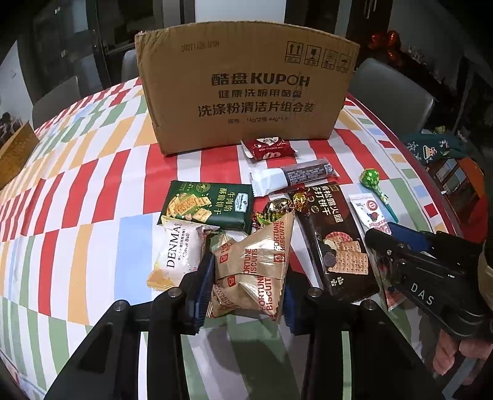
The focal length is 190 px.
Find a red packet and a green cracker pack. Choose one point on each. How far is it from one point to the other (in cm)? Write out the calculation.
Red packet: at (268, 147), depth ~ 20.0 cm
Green cracker pack: at (206, 206), depth ~ 16.1 cm
Offset across the image ~ 8.8 cm
Depth offset = 20.0 - 16.1 = 3.9 cm
Straight-line distance = sqrt(offset across the image**2 + depth offset**2) = sqrt(8.8**2 + 3.9**2) = 9.6 cm
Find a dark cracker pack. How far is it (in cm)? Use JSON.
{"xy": [335, 237], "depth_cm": 14.6}
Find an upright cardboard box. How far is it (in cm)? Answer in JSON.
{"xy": [246, 92], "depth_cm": 16.2}
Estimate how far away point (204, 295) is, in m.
0.082
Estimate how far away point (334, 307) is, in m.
0.065
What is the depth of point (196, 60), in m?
0.123
